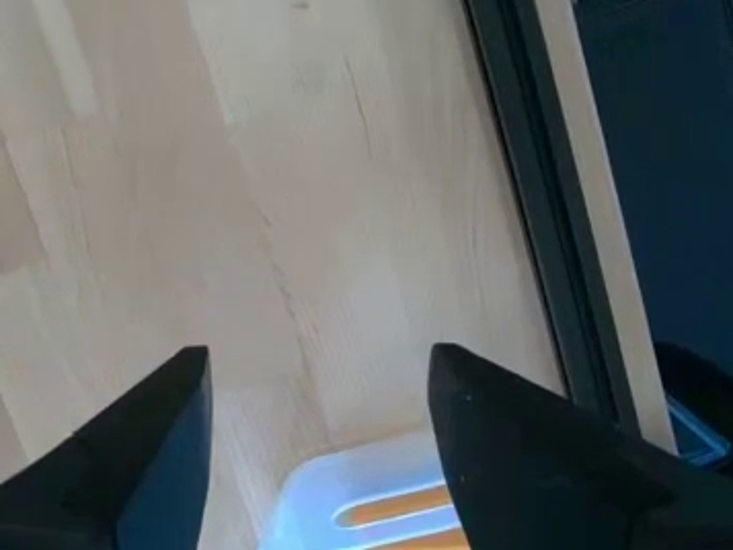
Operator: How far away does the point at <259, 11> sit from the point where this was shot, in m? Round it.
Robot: I'd estimate 0.26 m.
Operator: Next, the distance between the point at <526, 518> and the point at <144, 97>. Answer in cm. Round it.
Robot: Somewhere around 23 cm.
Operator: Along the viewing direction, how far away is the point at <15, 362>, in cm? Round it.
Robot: Around 28 cm.
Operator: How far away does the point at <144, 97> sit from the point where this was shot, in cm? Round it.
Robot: That's 26 cm.
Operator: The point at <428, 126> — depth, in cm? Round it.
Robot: Estimated at 27 cm.
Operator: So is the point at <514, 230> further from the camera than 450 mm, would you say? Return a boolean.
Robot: False
